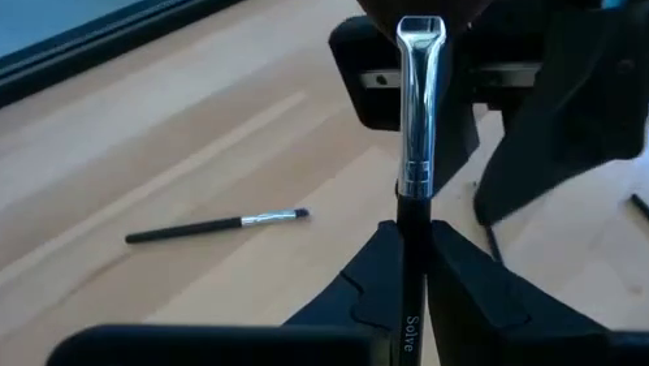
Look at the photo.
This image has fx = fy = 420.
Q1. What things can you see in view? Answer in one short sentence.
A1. I can see makeup brushes with black handles and silver ferrules, a light wooden surface, and black gripper parts.

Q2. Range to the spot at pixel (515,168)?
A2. 11.2 centimeters

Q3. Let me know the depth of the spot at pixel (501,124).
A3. 39.3 centimeters

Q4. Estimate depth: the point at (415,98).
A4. 8.9 centimeters

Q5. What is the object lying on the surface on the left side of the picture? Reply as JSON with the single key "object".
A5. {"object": "makeup brush"}

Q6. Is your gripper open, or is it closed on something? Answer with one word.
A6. Closed

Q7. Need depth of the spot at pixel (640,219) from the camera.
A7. 34.2 centimeters

